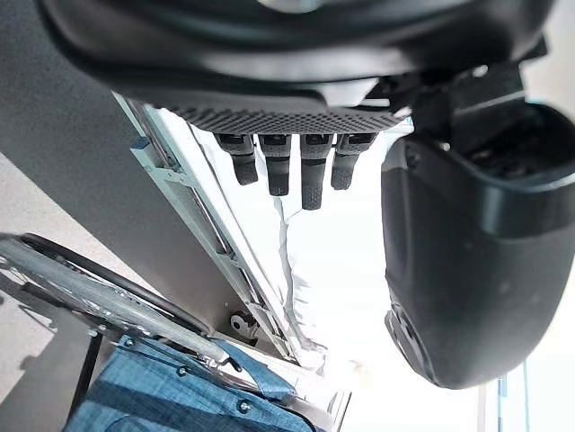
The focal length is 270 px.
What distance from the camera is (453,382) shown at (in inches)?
2.97

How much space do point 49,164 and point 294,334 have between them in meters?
0.673

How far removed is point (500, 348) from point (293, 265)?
0.461 metres

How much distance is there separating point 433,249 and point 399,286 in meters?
0.018

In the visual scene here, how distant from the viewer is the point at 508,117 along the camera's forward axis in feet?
0.170

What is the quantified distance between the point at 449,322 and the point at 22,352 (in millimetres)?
924

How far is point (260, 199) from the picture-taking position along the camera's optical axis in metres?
0.417

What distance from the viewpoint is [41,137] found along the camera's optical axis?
565 mm

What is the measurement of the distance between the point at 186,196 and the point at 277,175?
307mm

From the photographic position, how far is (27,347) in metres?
0.633

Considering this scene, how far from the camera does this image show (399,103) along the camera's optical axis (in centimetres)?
6.5

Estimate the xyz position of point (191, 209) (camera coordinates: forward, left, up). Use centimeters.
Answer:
(44.5, 17.8, 2.9)

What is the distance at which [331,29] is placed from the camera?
44 millimetres

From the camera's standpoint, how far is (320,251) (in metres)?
0.532

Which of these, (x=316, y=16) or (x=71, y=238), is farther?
(x=71, y=238)

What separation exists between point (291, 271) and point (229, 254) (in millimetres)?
125

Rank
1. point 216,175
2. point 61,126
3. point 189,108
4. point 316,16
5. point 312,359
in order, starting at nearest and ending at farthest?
point 316,16 < point 189,108 < point 216,175 < point 61,126 < point 312,359

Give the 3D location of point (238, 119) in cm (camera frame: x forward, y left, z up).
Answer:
(7.3, 1.7, 2.9)

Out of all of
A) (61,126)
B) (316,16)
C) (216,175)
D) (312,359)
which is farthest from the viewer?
(312,359)

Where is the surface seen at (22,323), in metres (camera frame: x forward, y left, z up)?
(0.615, 0.638, -0.221)

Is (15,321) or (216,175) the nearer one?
(216,175)

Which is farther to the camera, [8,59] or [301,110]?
[8,59]

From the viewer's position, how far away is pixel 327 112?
0.069m
